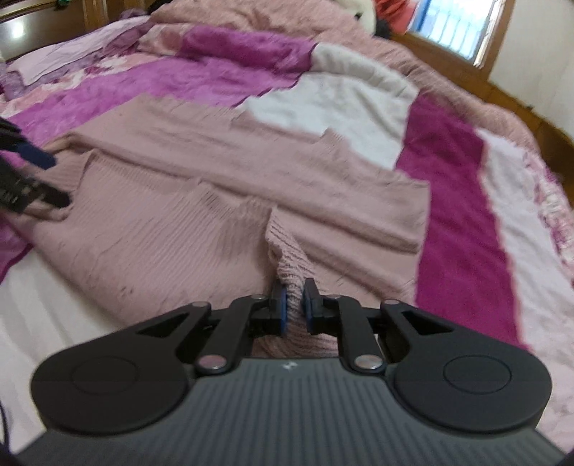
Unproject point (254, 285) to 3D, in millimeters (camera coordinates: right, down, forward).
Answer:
(-21, 37, 148)

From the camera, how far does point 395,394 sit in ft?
0.15

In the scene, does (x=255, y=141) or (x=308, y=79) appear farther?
(x=308, y=79)

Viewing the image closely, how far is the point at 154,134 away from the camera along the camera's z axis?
28.6 centimetres

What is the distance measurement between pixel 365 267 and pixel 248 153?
173mm

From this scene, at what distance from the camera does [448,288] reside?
0.712 ft

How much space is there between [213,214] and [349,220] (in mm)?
121

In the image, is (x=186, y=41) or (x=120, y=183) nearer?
(x=120, y=183)

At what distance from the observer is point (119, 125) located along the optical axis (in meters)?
0.28

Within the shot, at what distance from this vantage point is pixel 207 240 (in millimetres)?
187

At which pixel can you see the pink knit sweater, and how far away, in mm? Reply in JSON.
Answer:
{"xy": [222, 186], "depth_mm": 237}

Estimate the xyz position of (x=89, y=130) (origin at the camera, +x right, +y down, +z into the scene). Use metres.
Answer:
(-0.253, -0.114, 0.248)

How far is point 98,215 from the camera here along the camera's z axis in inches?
7.30

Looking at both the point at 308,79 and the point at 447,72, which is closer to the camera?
the point at 308,79

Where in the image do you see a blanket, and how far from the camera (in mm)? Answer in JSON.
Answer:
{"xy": [452, 200], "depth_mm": 319}

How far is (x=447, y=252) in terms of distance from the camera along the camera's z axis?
253 millimetres

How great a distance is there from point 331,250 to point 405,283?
6.8cm

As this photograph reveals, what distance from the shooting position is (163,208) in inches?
8.23

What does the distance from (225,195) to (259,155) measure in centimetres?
7.9
